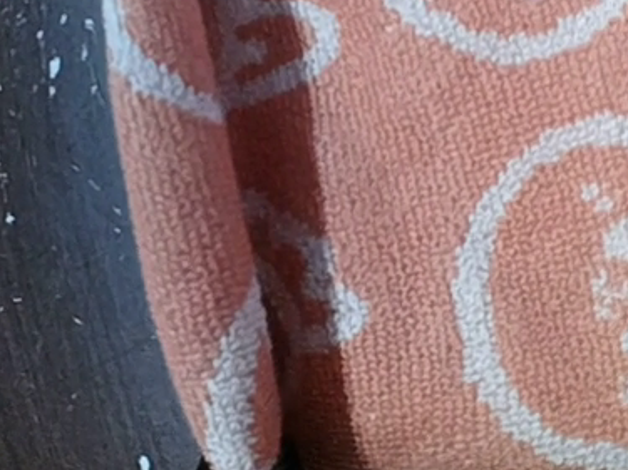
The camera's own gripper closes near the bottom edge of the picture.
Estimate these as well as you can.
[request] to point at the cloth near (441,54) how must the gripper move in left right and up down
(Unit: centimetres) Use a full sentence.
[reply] To point right at the cloth near (441,54), I need to shift 2.7 centimetres to the right and 6.9 centimetres up.
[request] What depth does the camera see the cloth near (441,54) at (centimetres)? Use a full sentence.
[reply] The distance between the lens and the cloth near (441,54) is 7.9 centimetres.
